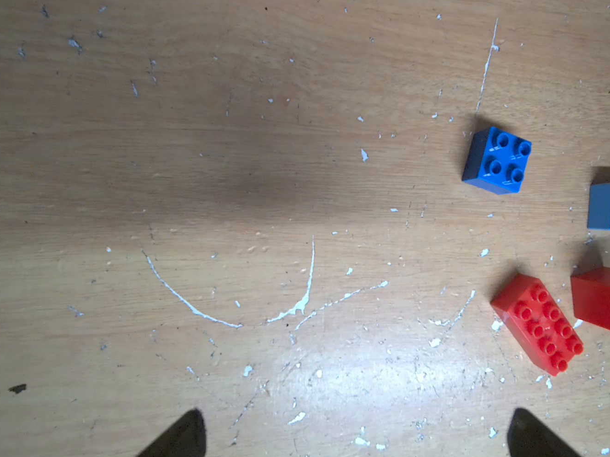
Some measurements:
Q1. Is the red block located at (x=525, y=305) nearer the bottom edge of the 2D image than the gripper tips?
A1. no

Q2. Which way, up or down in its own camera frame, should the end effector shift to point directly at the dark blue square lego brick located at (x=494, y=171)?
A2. up

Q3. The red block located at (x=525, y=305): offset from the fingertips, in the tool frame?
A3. right by 124 millimetres / down by 42 millimetres / forward by 110 millimetres

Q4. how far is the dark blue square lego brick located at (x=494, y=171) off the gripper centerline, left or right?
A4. right by 96 millimetres

